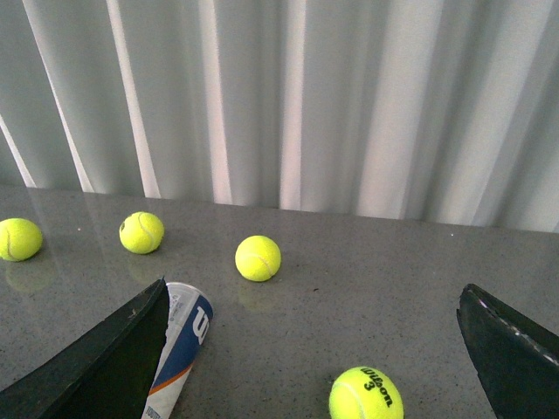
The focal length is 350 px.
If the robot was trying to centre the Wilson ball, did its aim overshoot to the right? no
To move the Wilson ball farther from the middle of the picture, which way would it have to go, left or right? right
